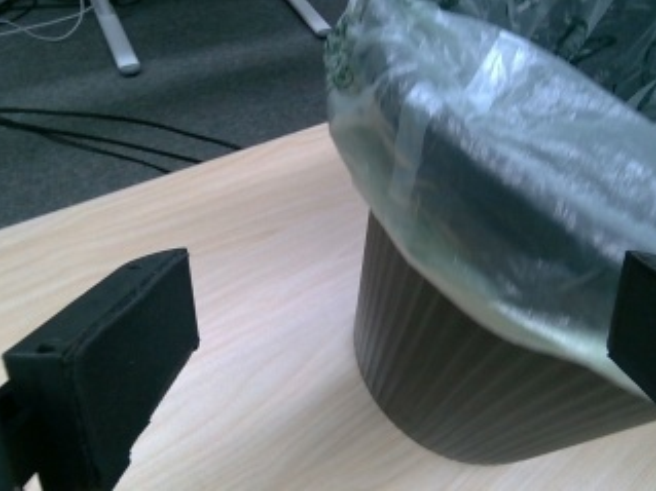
Point [149, 457] has a depth from the camera of 12.3 inches.
From the camera's viewpoint, the farther of point [424, 81] and point [142, 118] is point [142, 118].
The distance from point [424, 81] to point [321, 418] is 10.7 inches.
In camera coordinates, point [268, 305] has a depth of 15.3 inches.
Of the pair point [529, 313] and point [321, 418], the one farther out is point [321, 418].
Point [550, 77] sits 5.8 inches from the camera.
A string stretched from point [268, 305] to point [142, 118] would measure 50.1 inches.
